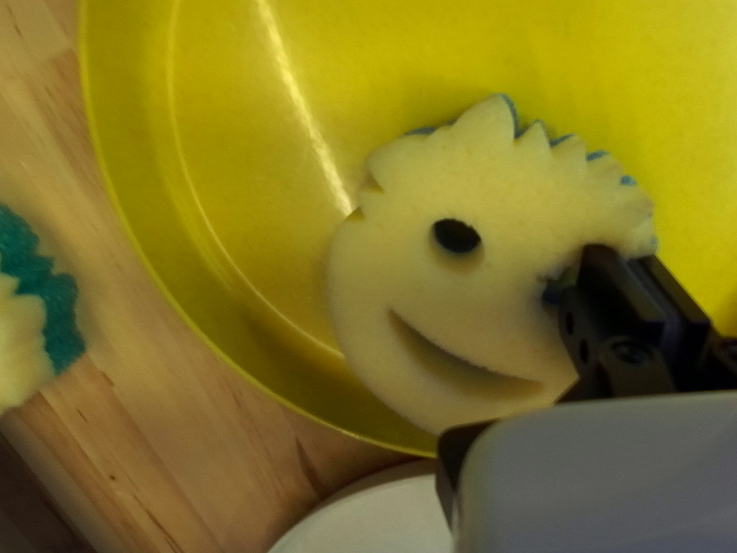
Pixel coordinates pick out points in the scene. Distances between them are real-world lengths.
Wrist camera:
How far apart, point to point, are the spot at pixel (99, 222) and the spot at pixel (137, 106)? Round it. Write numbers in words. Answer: six centimetres
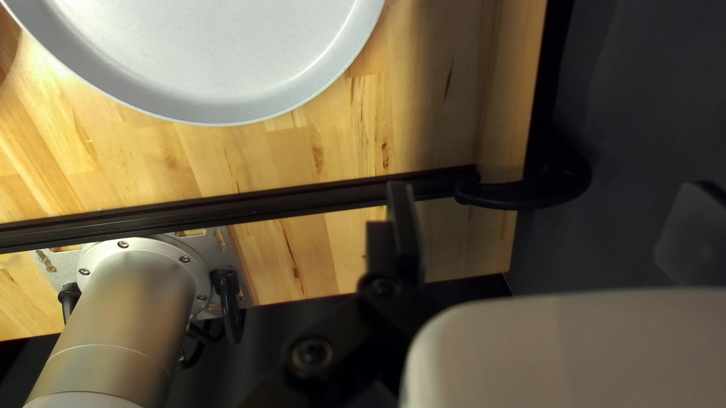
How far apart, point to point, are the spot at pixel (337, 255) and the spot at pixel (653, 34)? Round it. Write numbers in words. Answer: thirty-three centimetres
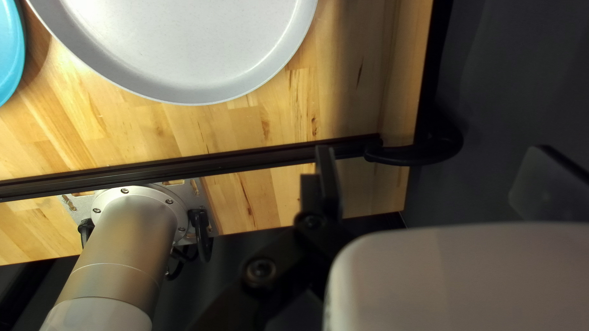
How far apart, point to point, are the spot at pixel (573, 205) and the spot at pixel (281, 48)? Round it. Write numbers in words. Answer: twenty-eight centimetres
